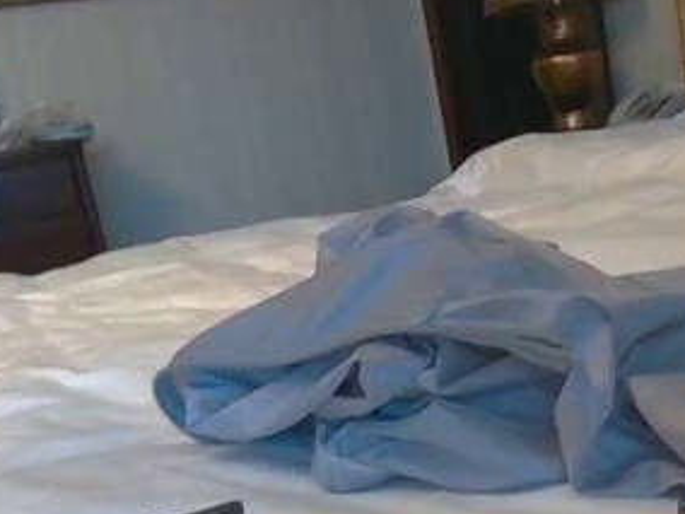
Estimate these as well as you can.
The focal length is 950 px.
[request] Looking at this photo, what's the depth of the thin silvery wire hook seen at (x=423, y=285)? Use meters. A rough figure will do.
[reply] thin silvery wire hook not visible
[request] What distance is the shirt seen at (x=457, y=353) from the camera at? Use meters. A rough figure will do.
[reply] 0.4 m
[request] Can you tell how far the spot at pixel (x=184, y=211) is from the camera? Use meters. A rough figure will do.
[reply] 3.8 m
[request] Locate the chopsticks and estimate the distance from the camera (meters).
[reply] not in frame
